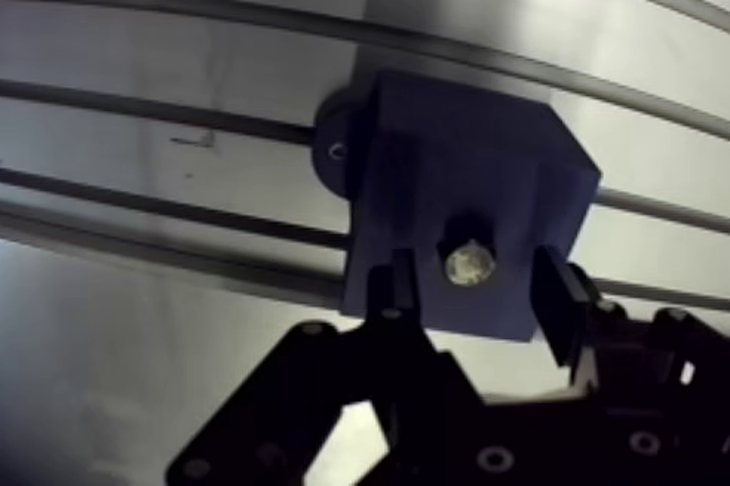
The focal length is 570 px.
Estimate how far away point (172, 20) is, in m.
0.22
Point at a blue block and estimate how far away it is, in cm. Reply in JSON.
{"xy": [469, 166], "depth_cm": 17.3}
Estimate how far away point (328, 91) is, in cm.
23.4
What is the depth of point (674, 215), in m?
0.27
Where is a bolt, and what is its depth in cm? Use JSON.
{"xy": [465, 261], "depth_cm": 17.9}
